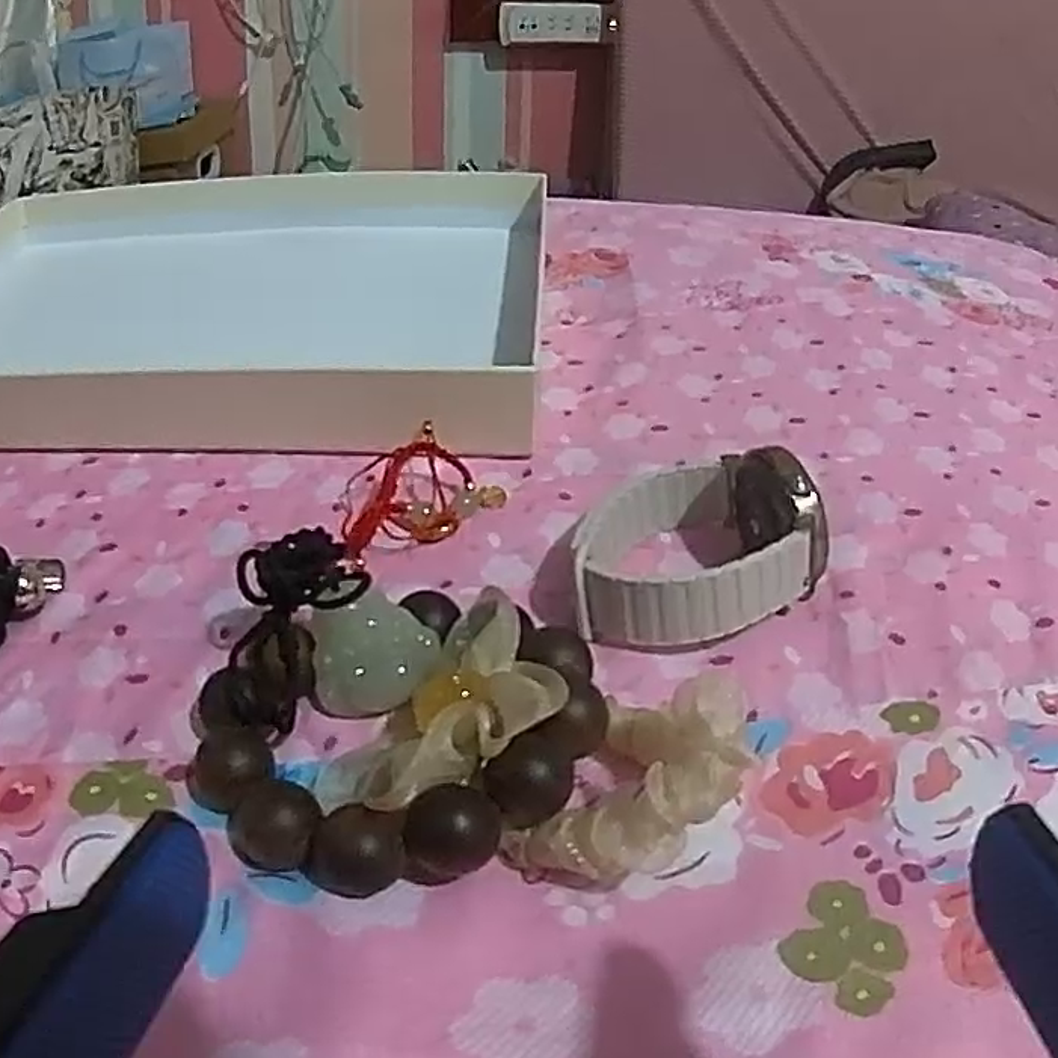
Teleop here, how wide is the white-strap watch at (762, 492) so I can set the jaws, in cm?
7.0
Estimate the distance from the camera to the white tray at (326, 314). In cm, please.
40.6
